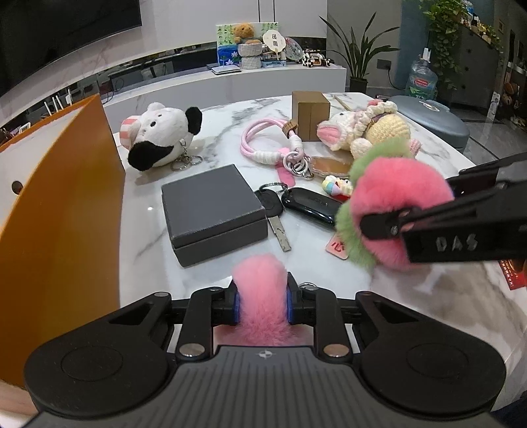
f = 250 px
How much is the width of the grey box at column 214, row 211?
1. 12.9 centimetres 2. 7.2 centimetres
2
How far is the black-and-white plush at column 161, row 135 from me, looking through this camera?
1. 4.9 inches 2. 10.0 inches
2
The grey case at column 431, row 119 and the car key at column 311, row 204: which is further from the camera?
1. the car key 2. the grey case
2
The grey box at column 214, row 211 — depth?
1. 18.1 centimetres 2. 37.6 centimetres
1
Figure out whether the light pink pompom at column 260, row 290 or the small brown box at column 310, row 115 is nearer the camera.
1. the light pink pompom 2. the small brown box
1
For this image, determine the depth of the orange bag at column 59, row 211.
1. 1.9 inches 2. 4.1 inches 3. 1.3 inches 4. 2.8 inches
2
